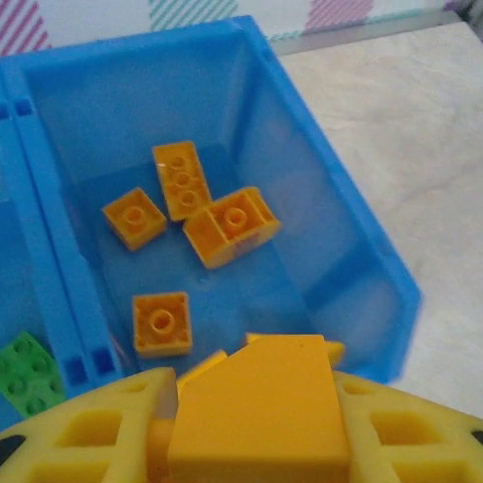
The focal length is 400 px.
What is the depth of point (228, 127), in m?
0.314
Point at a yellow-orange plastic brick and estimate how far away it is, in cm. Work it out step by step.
Pixel: (238, 221)
Edges: (194, 247), (268, 206)
Apparent size = sqrt((268 - 194)^2 + (247 - 206)^2) = 85 px
True size ≈ 5.9 cm
Distance = focal length * true size / apparent size = 400 * 5.9 / 85 = 27.8 cm
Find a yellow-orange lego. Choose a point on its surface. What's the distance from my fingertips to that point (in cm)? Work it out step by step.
Where the fingertips would meet: pixel (246, 392), depth ≈ 9.3 cm
Yellow-orange lego: pixel (133, 215), depth ≈ 28.3 cm
Forward = object depth - fingertip depth = 28.3 - 9.3 = 19.0 cm
Right of the fingertips ≈ -7.9 cm
Down from the fingertips ≈ -5.5 cm
Distance = sqrt(forward^2 + right^2 + down^2) = sqrt(19.0^2 + (-7.9)^2 + (-5.5)^2) = 21.3 cm
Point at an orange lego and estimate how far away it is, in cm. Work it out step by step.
Pixel: (162, 319)
Edges: (133, 327), (190, 322)
Apparent size = sqrt((190 - 133)^2 + (327 - 322)^2) = 57 px
True size ≈ 3.3 cm
Distance = focal length * true size / apparent size = 400 * 3.3 / 57 = 23.2 cm
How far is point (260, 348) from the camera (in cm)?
8.2
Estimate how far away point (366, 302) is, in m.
0.224
